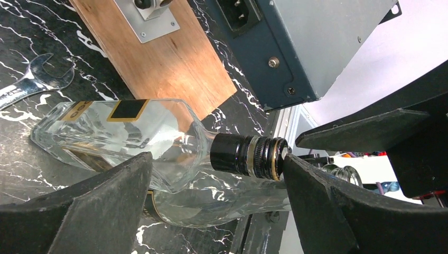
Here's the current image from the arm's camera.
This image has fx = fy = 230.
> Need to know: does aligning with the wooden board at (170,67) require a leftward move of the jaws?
yes
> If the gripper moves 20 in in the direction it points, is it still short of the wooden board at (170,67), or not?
no
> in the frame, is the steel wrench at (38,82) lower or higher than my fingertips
higher
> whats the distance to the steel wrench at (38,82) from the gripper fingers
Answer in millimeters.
274 mm
